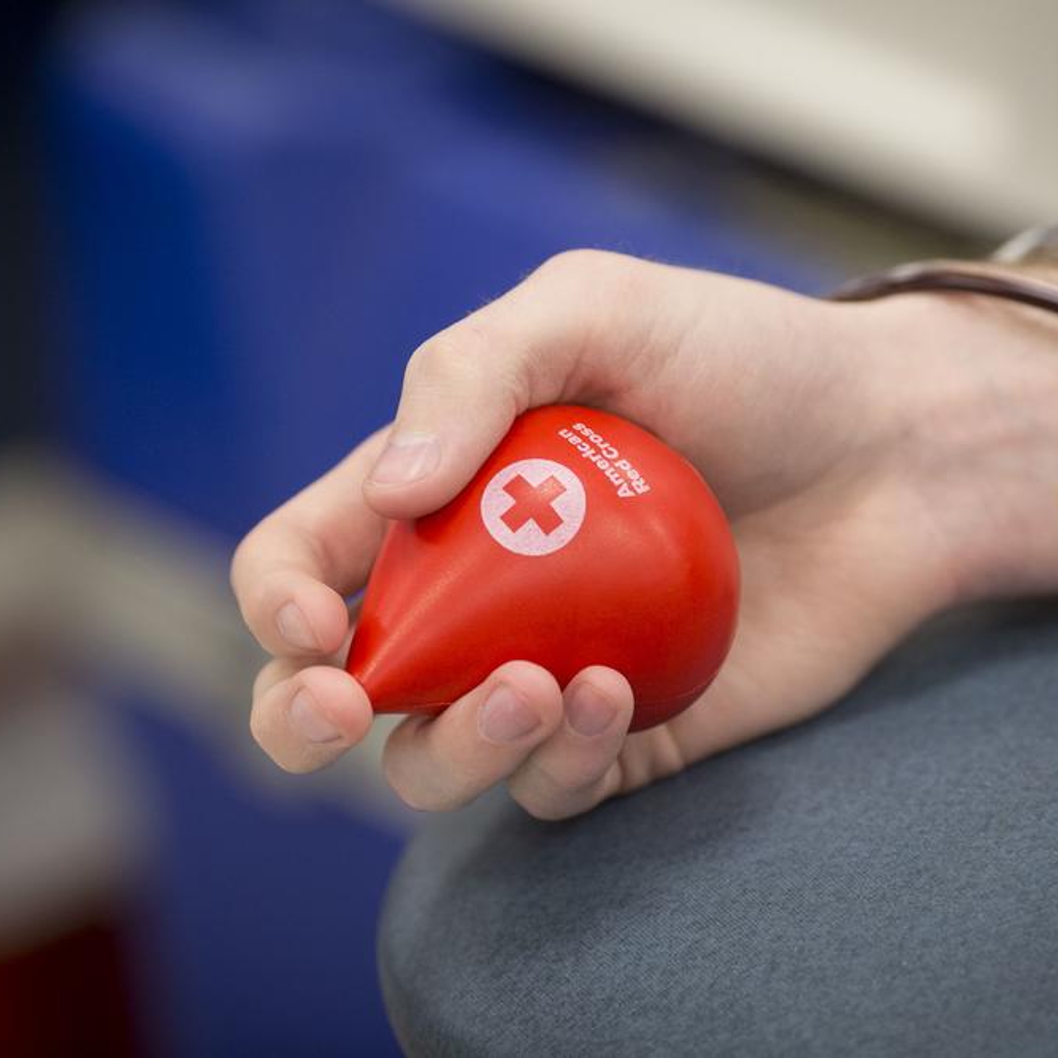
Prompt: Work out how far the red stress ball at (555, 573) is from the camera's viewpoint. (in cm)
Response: Approximately 48.9 centimeters

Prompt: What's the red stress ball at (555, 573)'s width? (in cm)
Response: Approximately 6.6 centimeters

